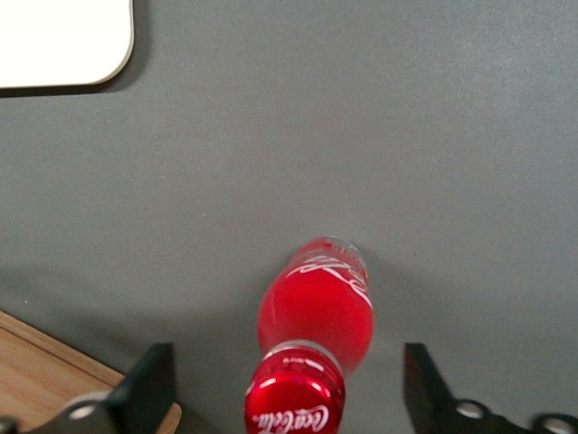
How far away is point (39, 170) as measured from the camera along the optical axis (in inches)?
12.31

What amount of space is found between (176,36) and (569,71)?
0.878 feet

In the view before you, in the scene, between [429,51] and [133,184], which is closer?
[429,51]

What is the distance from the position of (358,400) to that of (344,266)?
148 millimetres

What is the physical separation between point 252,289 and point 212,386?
0.080m

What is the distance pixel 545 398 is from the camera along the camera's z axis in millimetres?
288

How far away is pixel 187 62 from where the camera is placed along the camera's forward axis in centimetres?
29.3

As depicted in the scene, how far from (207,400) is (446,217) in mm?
219

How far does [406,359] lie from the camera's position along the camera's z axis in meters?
0.132

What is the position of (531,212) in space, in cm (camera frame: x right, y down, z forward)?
(16.6, -0.3, 27.7)

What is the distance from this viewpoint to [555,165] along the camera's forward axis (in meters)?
0.273

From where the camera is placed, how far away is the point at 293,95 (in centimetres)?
28.8

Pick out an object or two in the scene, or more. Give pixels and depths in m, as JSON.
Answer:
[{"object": "red cap", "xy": [296, 420], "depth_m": 0.123}]

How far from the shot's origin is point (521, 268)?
0.282m

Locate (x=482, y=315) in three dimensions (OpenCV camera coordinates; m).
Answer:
(0.136, 0.069, 0.288)

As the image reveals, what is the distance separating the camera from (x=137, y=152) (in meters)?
0.303

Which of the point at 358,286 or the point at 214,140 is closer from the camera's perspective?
the point at 358,286

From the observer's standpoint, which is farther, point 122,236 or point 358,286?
point 122,236
